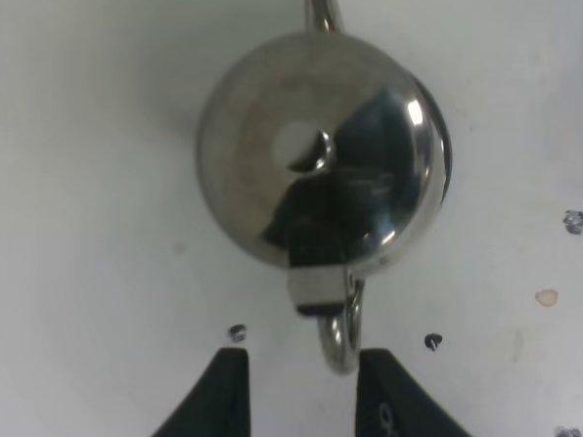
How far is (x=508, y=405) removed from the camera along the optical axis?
257 mm

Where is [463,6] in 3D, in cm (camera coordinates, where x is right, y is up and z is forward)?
(7.4, 9.1, 25.9)

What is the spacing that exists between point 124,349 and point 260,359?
0.072 meters

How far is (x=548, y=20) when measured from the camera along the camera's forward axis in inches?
9.94

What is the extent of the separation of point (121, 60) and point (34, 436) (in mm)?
202

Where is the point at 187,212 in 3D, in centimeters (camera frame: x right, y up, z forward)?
(-5.1, 0.3, 29.2)

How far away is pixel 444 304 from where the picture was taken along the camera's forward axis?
0.262 m

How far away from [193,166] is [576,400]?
0.200 meters

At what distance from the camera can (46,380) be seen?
31.3cm

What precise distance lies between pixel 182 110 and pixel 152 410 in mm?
151

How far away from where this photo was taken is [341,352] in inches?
10.89

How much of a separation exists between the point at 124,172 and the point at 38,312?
8.8cm

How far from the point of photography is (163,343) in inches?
11.74

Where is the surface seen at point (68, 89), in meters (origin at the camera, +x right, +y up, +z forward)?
(-0.112, 0.065, 0.301)

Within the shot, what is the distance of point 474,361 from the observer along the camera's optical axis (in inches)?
10.22

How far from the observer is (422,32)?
263 mm

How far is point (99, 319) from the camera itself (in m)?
0.305

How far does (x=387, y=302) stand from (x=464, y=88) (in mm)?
100
